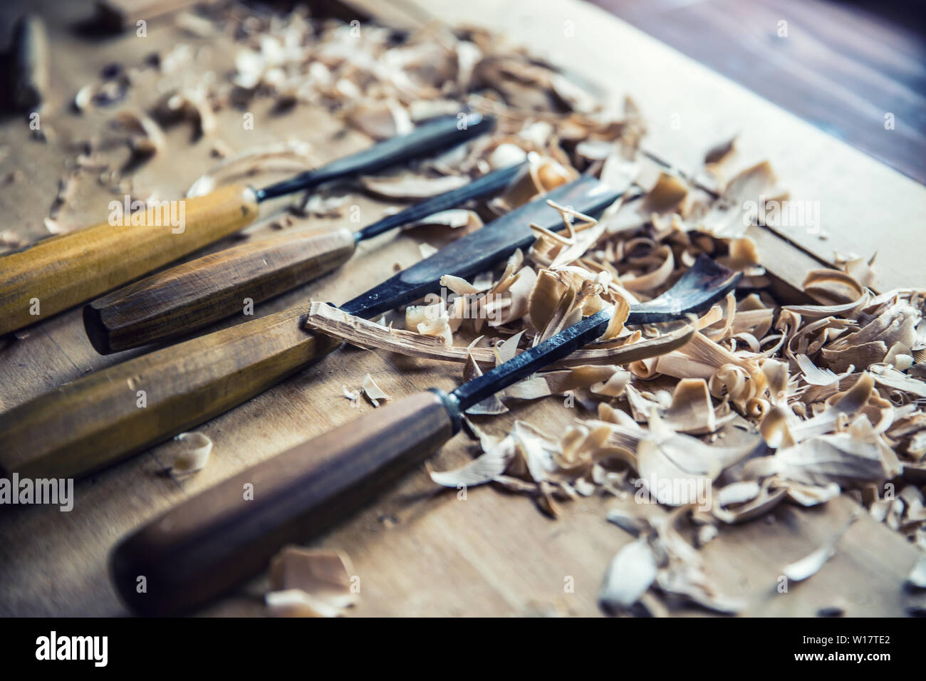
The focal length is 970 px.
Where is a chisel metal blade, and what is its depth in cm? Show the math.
Position in the image: (484, 246)
Edge pixels: (348, 312), (607, 184)
Span in the image = √((607 - 348)² + (312 - 184)²) = 289 px
Real span ≈ 11.7 cm
Depth = focal length × real span / span in the image = 970 × 11.7 / 289 = 39.3 cm
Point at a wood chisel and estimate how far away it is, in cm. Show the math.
Position in the image: (305, 490)
Edge pixels: (120, 592), (731, 286)
Span in the image = √((731 - 120)² + (592 - 286)²) = 683 px
Real span ≈ 20.2 cm
Depth = focal length × real span / span in the image = 970 × 20.2 / 683 = 28.7 cm
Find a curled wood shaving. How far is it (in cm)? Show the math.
Position in the image: (310, 584)
Edge pixels: (271, 583), (352, 584)
Span in the image = √((352 - 271)² + (584 - 583)²) = 81 px
Real span ≈ 2.5 cm
Depth = focal length × real span / span in the image = 970 × 2.5 / 81 = 29.9 cm
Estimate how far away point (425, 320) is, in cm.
37.3
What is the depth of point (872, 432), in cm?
33.4
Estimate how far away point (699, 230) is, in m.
0.424
